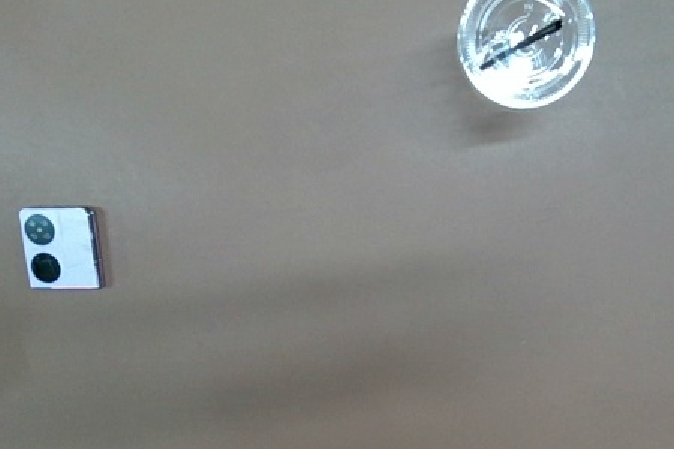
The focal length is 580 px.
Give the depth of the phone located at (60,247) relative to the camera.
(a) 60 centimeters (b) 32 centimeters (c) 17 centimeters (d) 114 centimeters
a
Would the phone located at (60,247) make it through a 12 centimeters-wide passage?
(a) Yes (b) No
a
